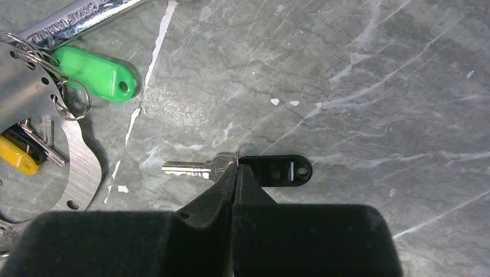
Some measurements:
(1) To end up at the green key at [107, 80], should the yellow-headed key at [14, 156] be nudged left or right?
Solution: right
(2) Should the bare silver key at [55, 157] go left or right if it is to be horizontally centred in this photo?
Solution: right
(3) Take the green key at [107, 80] as the reference point: in the frame, is the yellow-headed key at [14, 156] up or down from it?
Solution: down
(4) In the image, to move the bare silver key at [55, 157] to the green key at [107, 80], is the direction down or up?
Solution: up
